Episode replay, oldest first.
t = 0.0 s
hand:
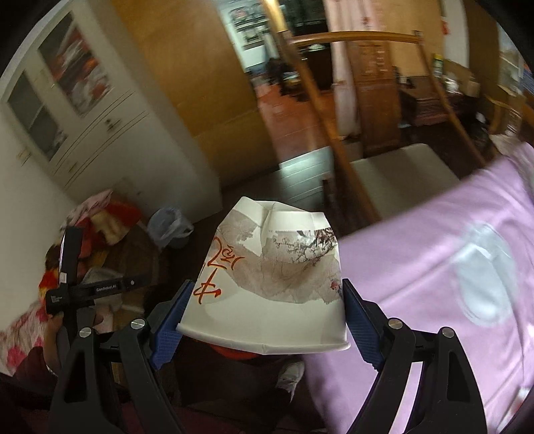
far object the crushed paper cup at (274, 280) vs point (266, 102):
Point (266, 102)
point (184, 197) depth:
49 in
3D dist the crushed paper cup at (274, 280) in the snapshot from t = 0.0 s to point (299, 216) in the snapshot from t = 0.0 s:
2 in
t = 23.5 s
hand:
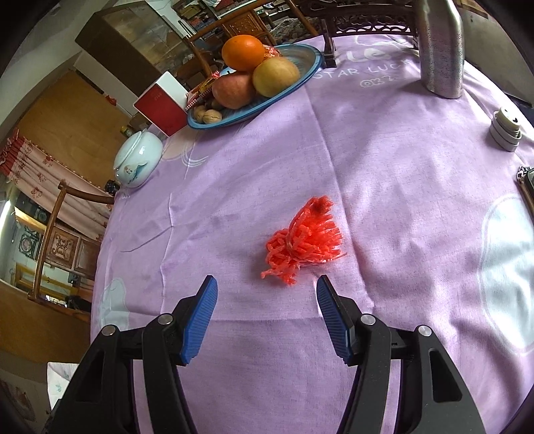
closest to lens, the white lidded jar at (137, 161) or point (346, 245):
Point (346, 245)
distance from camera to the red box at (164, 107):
15 in
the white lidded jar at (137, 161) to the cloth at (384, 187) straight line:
17 in
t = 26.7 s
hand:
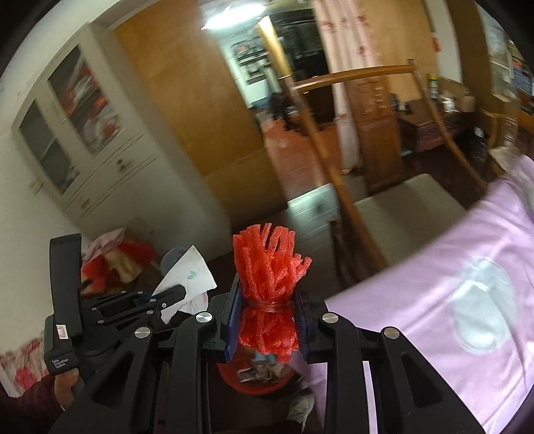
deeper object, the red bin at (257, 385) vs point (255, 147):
Point (255, 147)
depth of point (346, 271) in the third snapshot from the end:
9 in
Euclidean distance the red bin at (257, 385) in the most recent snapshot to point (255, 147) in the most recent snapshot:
55 in
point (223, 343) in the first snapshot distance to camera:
3 in
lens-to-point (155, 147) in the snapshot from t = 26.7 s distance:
33 in
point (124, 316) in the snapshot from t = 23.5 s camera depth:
10 in
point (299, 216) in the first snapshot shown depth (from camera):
5 in
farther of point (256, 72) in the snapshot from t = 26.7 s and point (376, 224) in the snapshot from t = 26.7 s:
Point (256, 72) in the snapshot from t = 26.7 s
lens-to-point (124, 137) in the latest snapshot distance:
29 in
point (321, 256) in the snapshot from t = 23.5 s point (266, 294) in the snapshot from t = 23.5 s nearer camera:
Point (321, 256) in the snapshot from t = 23.5 s
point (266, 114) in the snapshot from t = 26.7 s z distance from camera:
142 in
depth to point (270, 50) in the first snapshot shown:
104 in
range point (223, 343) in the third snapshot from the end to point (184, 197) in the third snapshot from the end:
51 in
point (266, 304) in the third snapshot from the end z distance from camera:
4 in
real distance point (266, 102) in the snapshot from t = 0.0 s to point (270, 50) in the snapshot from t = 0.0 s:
47 in
